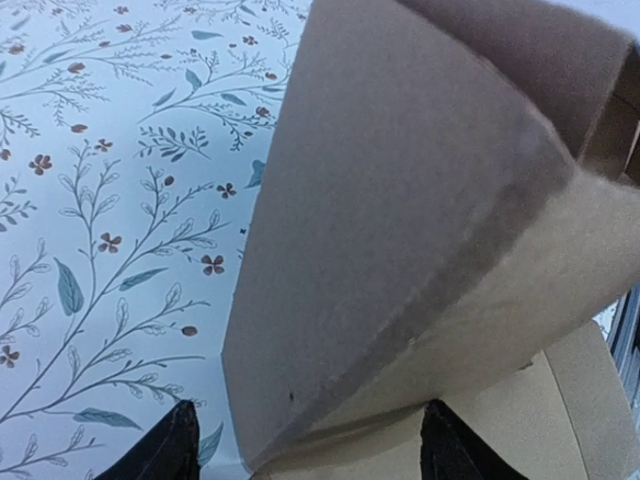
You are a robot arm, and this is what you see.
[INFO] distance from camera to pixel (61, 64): 23.6 cm
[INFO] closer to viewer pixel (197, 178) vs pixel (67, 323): pixel (67, 323)
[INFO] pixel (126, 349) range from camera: 16.8 cm
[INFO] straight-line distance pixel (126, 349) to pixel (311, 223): 14.7 cm
